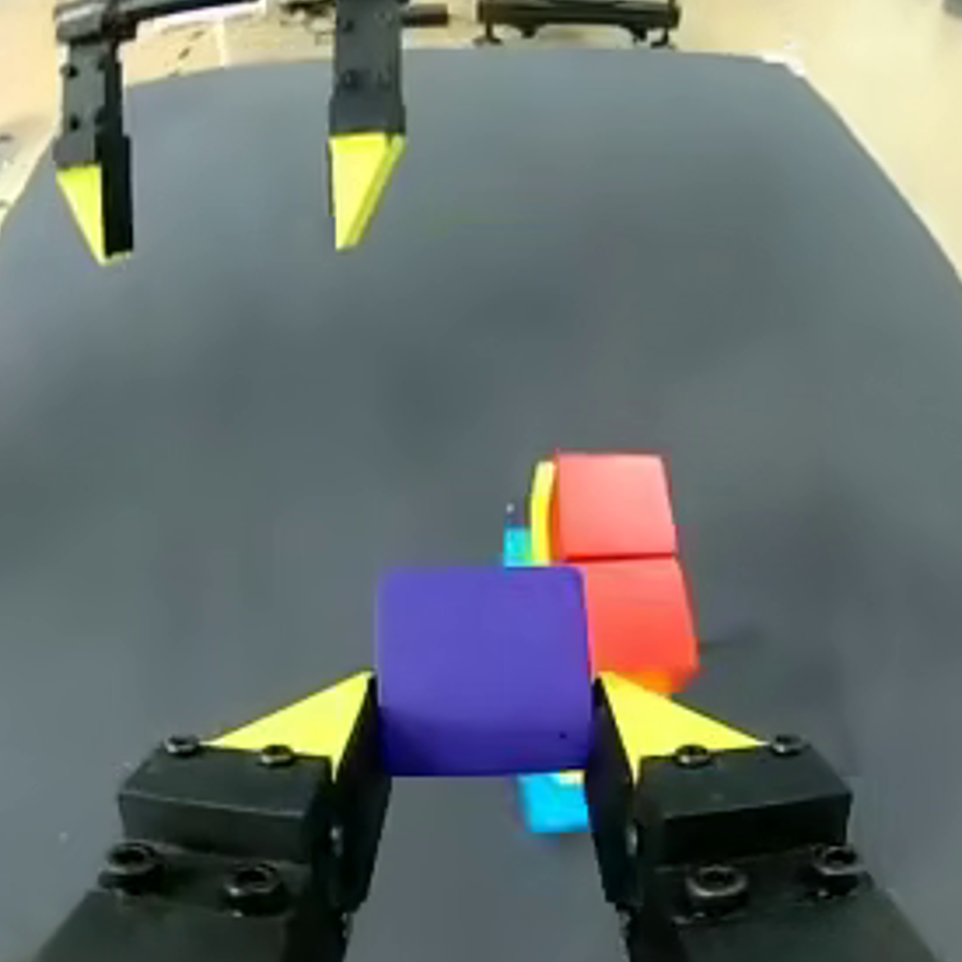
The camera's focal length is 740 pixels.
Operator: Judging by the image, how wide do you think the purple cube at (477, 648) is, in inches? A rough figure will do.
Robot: 1 inch.
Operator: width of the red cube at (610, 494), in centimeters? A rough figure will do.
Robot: 3 centimeters.
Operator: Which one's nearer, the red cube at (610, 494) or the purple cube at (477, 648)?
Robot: The purple cube.
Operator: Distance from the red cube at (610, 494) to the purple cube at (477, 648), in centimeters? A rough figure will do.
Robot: 10 centimeters.
